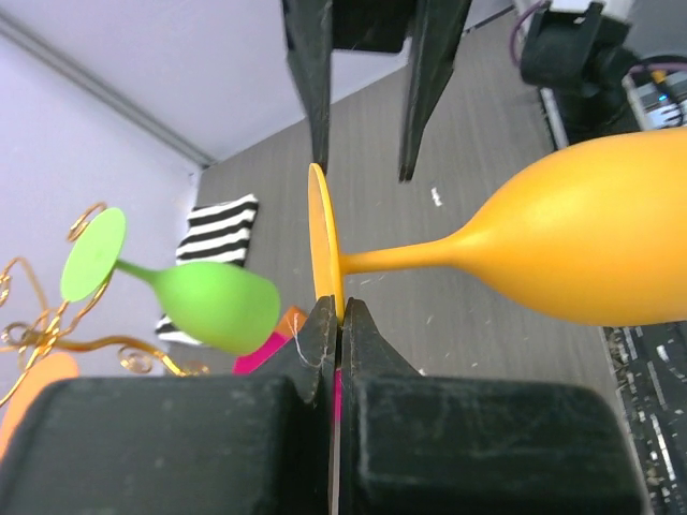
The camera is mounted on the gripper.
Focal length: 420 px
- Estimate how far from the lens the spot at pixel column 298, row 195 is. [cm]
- 74.0 centimetres
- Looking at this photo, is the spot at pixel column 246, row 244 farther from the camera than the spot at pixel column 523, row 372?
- yes
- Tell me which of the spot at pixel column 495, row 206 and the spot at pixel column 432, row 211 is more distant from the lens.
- the spot at pixel column 432, row 211
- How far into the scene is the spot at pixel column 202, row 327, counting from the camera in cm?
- 36.6 centimetres
